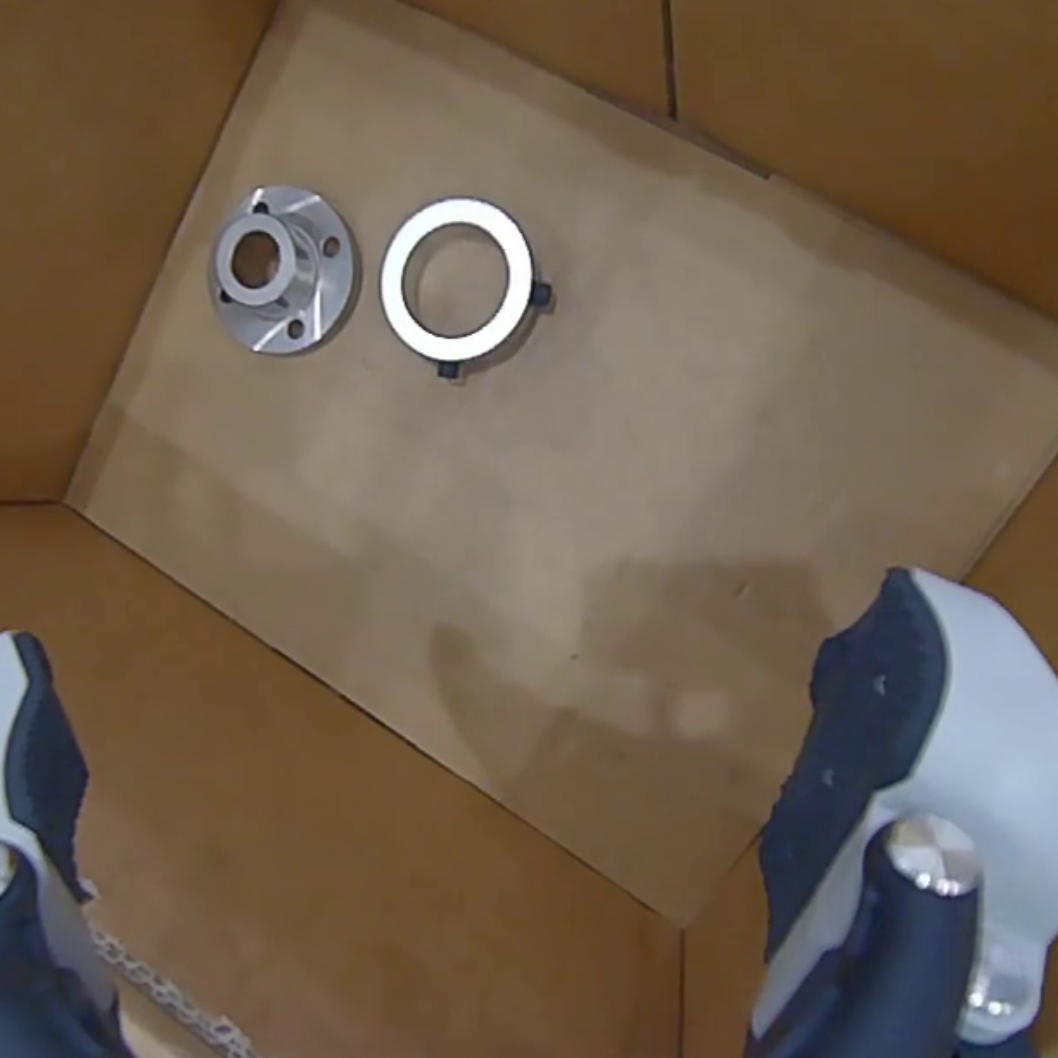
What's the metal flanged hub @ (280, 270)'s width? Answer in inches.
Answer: 1.9 in
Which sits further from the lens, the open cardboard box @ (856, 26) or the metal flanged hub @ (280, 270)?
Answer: the metal flanged hub
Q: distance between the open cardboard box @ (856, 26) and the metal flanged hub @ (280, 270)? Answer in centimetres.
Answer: 18.1 cm
